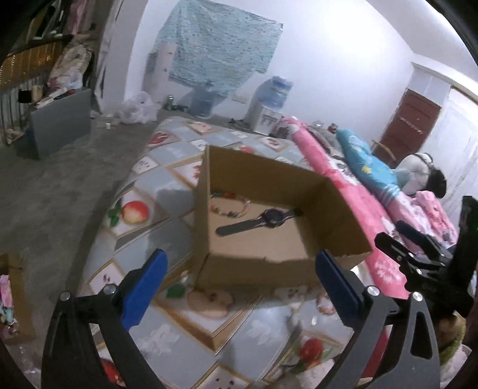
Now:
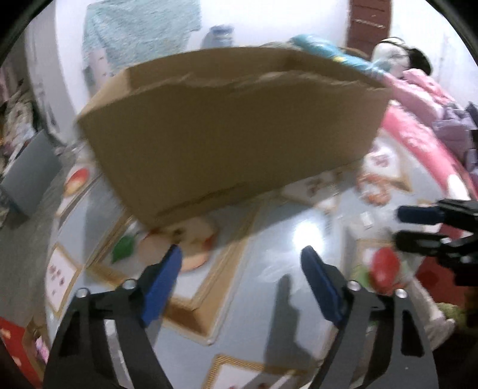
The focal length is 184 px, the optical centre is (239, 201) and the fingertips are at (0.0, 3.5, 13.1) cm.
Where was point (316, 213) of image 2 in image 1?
[286, 309]
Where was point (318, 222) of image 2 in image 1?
[285, 314]
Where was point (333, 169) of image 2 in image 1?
[308, 285]
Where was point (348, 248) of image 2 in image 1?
[295, 332]
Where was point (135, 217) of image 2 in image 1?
[188, 274]
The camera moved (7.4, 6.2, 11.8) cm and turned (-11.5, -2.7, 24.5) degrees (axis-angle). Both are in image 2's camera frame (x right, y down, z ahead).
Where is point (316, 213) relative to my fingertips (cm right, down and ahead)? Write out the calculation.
Match in image 1: (286, 309)
Lens distortion: too large to triangulate
Depth by eye ≈ 15.6 cm
Right of the camera ≈ 7.0 cm
Down from the camera ≈ 1.1 cm
From the fingertips = (right, down, depth) - fingertips = (7.0, 1.1, 15.6) - (0.0, 3.5, 13.1) = (7.0, -2.4, 2.5) cm
Would closing now pinch that exact spot? no
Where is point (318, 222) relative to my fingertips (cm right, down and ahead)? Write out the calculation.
Match in image 1: (285, 314)
Lens distortion: too large to triangulate
Depth by eye ≈ 15.1 cm
Right of the camera ≈ 7.0 cm
Down from the camera ≈ 1.9 cm
From the fingertips = (right, down, depth) - fingertips = (7.0, 1.9, 15.1) - (0.0, 3.5, 13.1) = (7.0, -1.6, 2.0) cm
Would closing now pinch that exact spot? no
